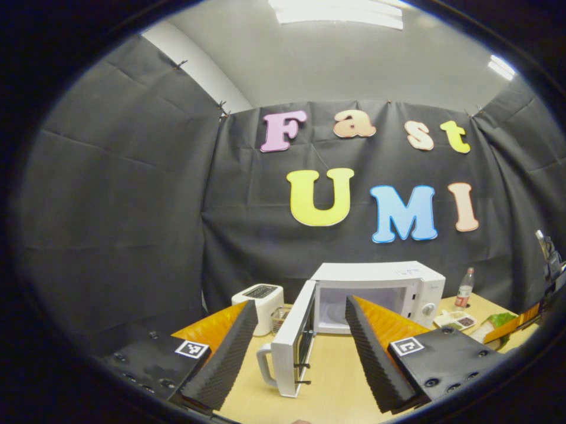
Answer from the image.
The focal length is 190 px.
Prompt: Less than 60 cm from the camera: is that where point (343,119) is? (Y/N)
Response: N.

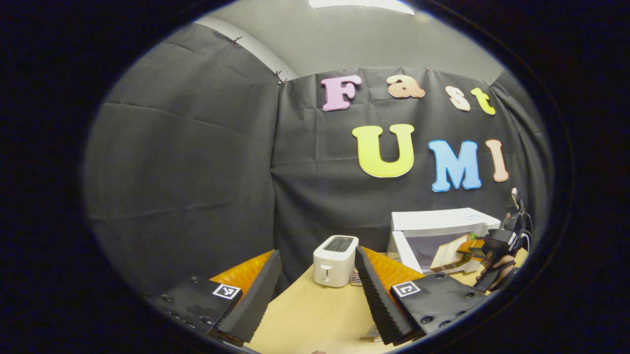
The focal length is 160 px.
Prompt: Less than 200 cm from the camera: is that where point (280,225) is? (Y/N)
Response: Y.

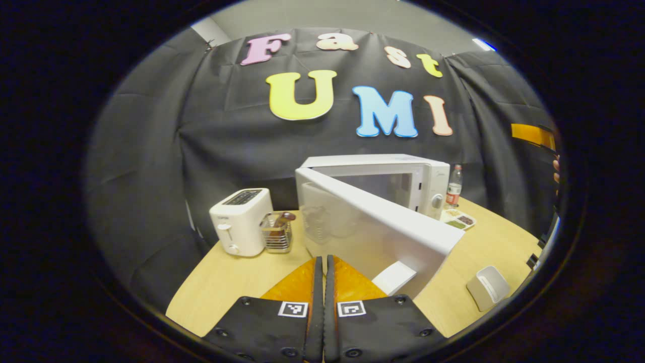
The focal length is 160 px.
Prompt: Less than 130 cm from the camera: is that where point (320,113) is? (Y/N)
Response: Y.

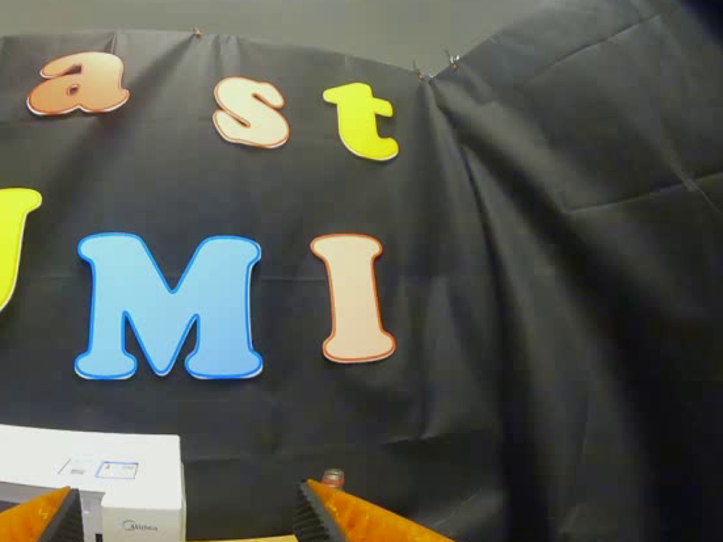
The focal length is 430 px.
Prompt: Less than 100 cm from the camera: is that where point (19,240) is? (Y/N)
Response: Y.

